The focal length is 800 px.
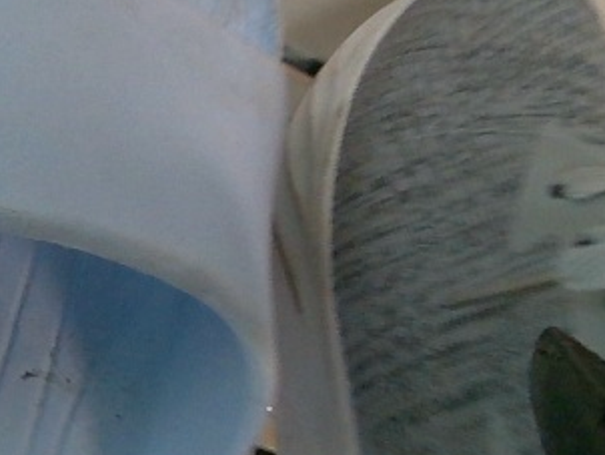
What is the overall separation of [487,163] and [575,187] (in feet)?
0.058

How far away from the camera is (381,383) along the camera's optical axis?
0.534 ft

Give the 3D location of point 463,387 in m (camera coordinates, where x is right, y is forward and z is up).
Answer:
(0.029, 0.154, -0.029)

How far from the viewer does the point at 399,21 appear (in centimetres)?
20.4

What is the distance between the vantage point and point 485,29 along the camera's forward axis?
0.648 ft

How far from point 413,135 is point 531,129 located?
0.081ft

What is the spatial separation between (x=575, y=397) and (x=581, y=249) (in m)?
0.063

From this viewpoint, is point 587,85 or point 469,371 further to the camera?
point 587,85

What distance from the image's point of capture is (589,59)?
20.3cm

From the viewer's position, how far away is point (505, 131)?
0.584 feet

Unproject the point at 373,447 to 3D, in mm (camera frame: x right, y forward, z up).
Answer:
(13, 159, -42)

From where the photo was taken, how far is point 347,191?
0.185 m

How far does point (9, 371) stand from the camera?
144 millimetres

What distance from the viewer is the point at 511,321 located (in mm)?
154

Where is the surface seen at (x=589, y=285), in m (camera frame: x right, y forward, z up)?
(0.050, 0.149, -0.010)

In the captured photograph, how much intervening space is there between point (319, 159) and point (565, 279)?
0.066m

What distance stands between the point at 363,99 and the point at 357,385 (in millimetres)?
69

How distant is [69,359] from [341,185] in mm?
74

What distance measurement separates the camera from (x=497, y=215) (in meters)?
0.165
